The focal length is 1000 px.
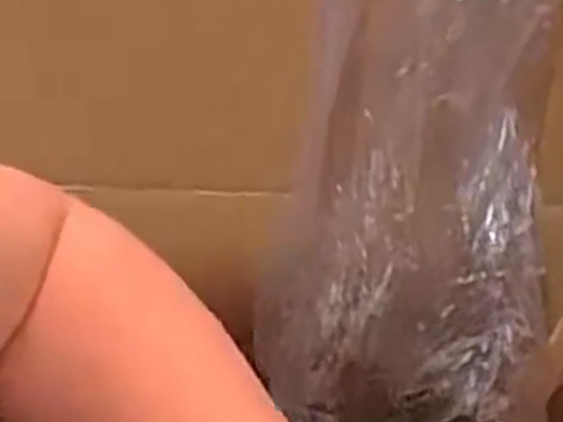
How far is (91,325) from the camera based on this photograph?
0.350 m

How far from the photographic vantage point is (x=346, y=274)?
0.683 m

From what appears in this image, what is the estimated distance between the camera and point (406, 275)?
25.62 inches

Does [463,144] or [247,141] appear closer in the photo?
[463,144]

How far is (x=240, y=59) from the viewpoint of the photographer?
0.740 meters

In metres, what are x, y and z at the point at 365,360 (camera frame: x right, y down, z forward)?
(0.059, 0.105, 0.707)

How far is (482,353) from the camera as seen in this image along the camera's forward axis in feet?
2.211

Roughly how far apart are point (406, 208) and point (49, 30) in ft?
0.922

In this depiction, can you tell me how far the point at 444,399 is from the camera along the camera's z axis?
0.693 m

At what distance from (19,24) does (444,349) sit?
370 millimetres

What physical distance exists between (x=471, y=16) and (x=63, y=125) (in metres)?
0.376

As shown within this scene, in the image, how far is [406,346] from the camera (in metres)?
0.689

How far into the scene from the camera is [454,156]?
2.084 ft

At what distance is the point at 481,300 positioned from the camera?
2.183 feet

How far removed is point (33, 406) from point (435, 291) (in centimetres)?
36.2

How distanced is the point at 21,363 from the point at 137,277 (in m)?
0.049

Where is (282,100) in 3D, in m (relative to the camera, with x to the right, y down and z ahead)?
(0.001, -0.088, 0.798)

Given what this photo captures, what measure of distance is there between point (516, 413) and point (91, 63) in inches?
15.56

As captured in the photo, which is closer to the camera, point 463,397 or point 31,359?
point 31,359

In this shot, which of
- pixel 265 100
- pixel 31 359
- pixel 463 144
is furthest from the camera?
pixel 265 100

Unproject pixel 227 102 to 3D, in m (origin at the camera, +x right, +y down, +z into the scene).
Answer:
(-0.043, -0.087, 0.798)

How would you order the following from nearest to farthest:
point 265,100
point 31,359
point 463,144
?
point 31,359
point 463,144
point 265,100
